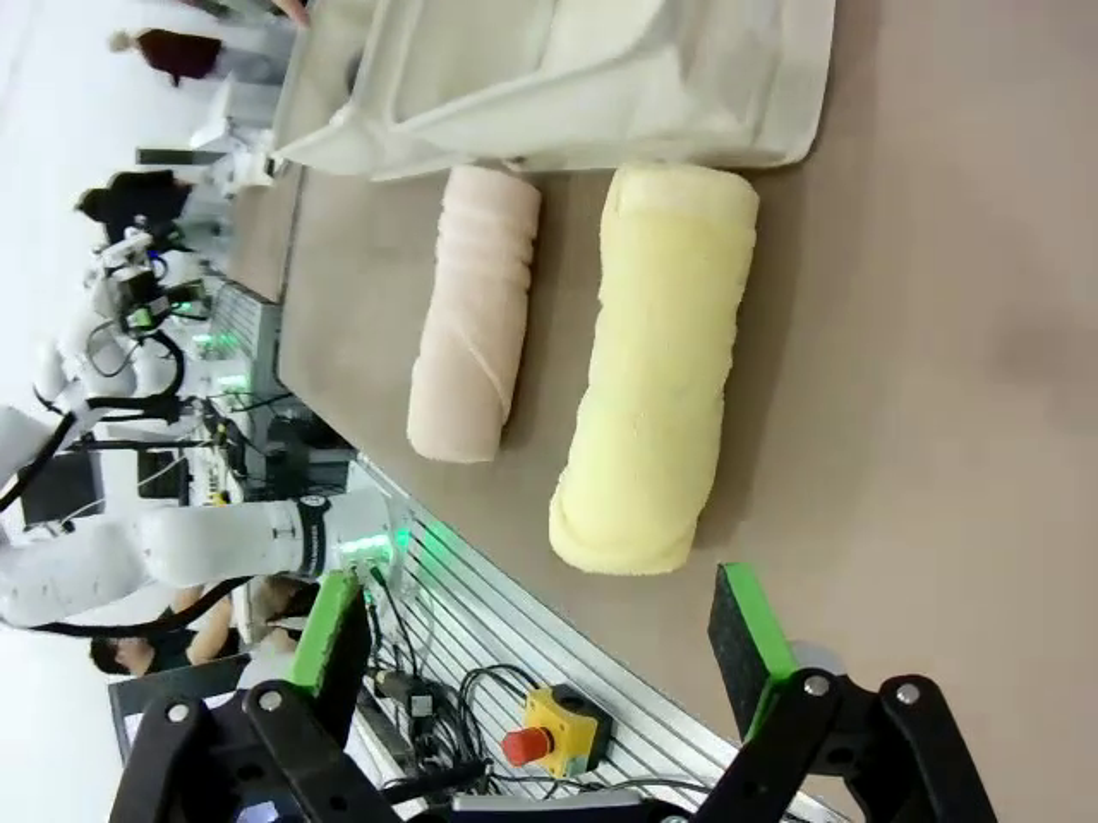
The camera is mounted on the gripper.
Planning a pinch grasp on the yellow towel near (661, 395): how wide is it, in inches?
2.8 in
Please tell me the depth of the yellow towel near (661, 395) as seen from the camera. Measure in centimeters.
29.8 cm
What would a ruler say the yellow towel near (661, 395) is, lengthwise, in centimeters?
20.6 cm
